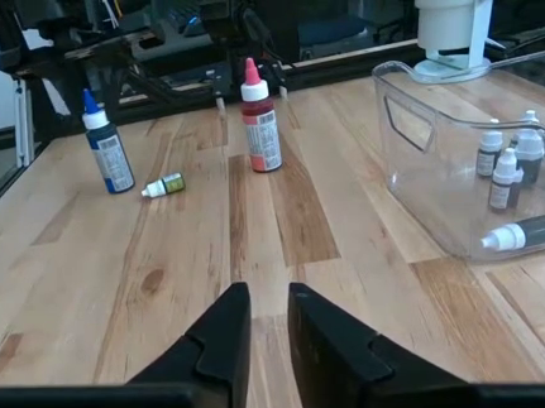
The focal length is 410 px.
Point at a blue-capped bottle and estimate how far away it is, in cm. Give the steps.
Pixel: (101, 132)
Opposite edges: (85, 90), (123, 191)
Size in the image = √((123 − 85)² + (191 − 90)²) = 108 px
Physical size ≈ 12.1 cm
Distance = focal length × physical size / size in the image = 410 × 12.1 / 108 = 45.9 cm
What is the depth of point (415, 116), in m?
0.309
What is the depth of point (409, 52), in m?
0.695
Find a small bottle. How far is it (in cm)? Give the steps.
Pixel: (168, 183)
Opposite edges: (141, 193), (182, 180)
Size in the image = √((182 − 141)² + (193 − 180)²) = 43 px
Physical size ≈ 4.8 cm
Distance = focal length × physical size / size in the image = 410 × 4.8 / 43 = 45.8 cm
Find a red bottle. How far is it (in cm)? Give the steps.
Pixel: (258, 105)
Opposite edges: (249, 58), (268, 171)
Size in the image = √((268 − 249)² + (171 − 58)²) = 115 px
Physical size ≈ 12.1 cm
Distance = focal length × physical size / size in the image = 410 × 12.1 / 115 = 43.1 cm
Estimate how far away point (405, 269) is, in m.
0.294
